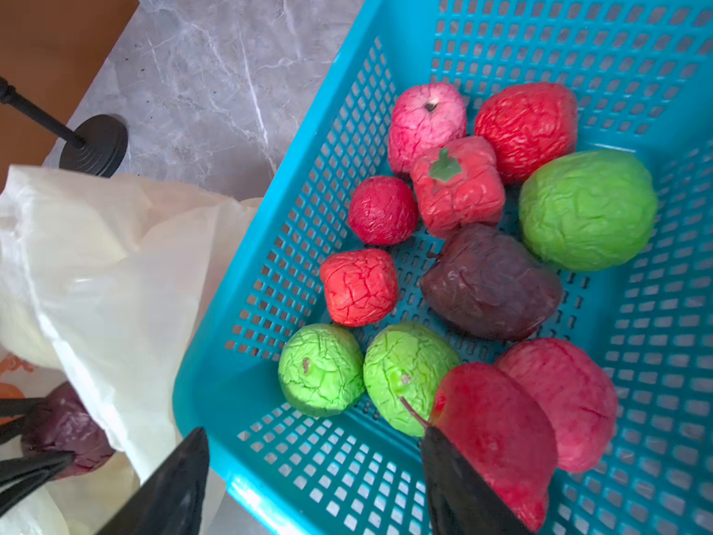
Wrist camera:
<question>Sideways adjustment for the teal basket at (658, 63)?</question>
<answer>22.4 centimetres to the right, more or less.</answer>
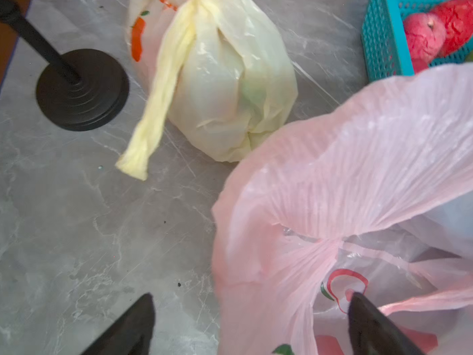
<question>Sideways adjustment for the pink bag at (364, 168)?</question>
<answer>4.7 centimetres to the right, more or less.</answer>
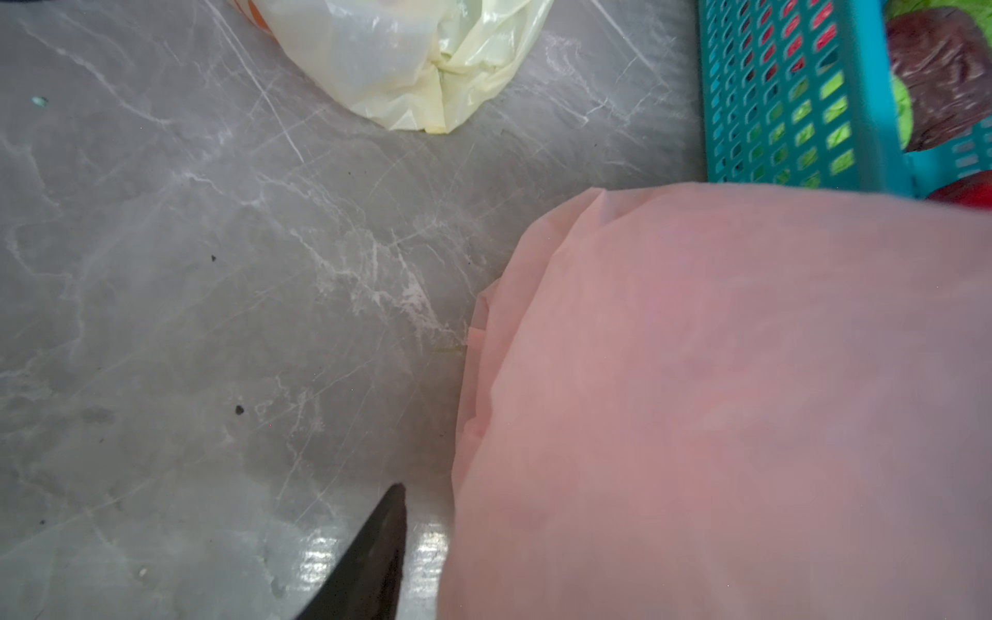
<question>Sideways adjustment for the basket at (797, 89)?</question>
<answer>15.1 centimetres to the right, more or less.</answer>
